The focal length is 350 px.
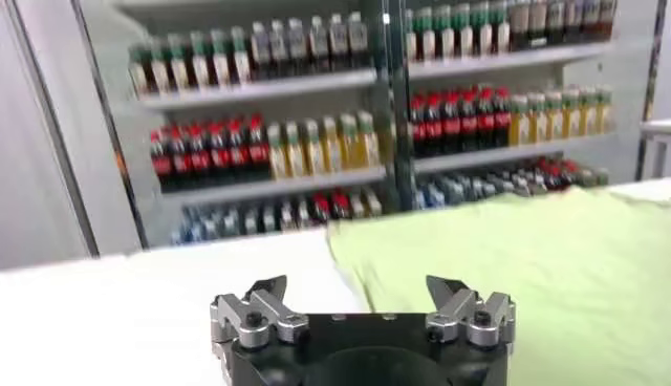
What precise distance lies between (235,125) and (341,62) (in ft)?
1.527

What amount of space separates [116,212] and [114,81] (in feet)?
3.140

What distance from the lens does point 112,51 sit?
118.3 centimetres

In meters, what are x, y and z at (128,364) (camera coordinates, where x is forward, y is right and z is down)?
(0.359, -0.217, 0.174)

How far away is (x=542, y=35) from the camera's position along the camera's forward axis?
1337mm

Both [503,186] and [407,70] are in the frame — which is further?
[503,186]

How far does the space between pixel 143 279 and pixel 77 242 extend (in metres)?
1.822

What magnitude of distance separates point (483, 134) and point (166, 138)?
4.047 ft

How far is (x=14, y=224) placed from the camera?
1.858m

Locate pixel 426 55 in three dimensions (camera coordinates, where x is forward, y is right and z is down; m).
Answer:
(1.304, 0.342, -0.542)

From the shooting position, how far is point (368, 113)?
139.0cm

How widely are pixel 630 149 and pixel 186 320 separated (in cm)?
173.2

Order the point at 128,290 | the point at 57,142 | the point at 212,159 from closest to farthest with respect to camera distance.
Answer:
the point at 128,290
the point at 212,159
the point at 57,142

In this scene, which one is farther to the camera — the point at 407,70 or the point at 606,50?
the point at 606,50

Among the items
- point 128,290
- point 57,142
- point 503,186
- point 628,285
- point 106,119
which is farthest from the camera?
point 57,142

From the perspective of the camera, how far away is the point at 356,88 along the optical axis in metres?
1.575

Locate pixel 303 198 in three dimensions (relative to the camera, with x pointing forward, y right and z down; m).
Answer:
(1.544, -0.143, 0.001)

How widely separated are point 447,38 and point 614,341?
1.228m

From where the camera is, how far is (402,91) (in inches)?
47.22

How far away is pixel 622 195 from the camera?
610 mm

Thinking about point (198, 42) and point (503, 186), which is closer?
point (198, 42)

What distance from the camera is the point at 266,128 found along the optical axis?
135.9 cm

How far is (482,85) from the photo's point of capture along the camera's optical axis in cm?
158.4
